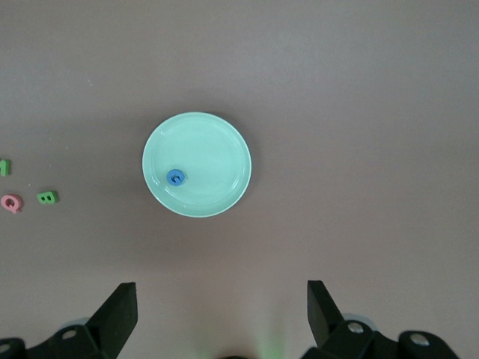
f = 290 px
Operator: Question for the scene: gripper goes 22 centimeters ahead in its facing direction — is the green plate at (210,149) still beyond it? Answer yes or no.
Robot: Yes.
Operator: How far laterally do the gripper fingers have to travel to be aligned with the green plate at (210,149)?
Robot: Left: 4 centimeters.
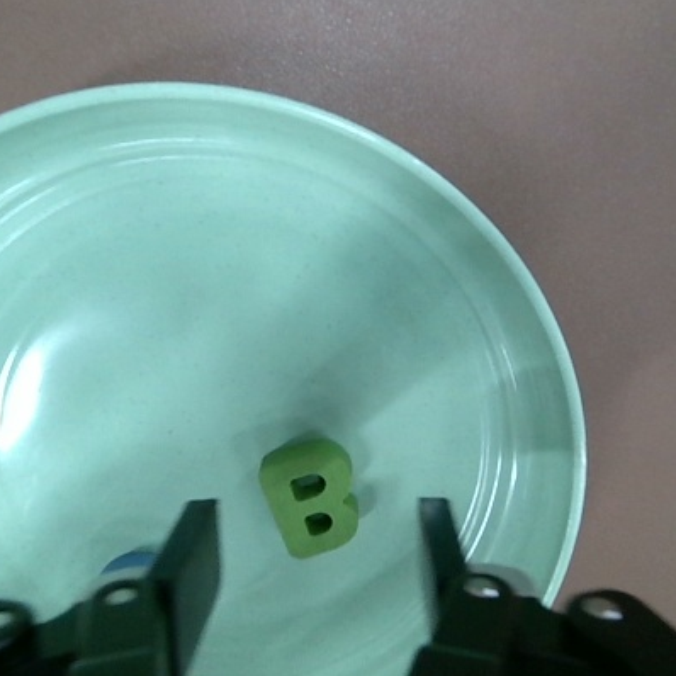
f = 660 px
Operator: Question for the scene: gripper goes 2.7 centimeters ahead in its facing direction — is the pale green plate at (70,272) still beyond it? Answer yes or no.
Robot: No.
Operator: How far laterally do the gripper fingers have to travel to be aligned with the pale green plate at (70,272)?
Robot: Left: 6 centimeters.
